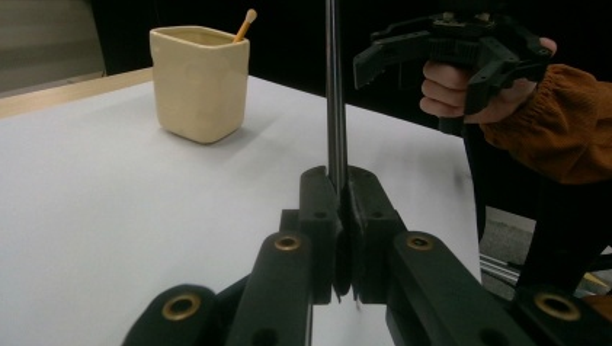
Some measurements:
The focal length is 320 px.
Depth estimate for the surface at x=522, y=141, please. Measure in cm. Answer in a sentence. Its depth is about 35.3 centimetres.
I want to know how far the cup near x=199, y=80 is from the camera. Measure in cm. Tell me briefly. Approximately 31.3 centimetres.
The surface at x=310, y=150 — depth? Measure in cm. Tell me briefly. Estimated at 39.5 centimetres.
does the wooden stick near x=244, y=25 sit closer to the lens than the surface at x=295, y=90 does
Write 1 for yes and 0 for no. 1
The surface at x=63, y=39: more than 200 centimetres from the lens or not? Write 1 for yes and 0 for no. 0
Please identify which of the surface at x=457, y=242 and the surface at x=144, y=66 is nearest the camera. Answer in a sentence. The surface at x=457, y=242 is nearer the lens.
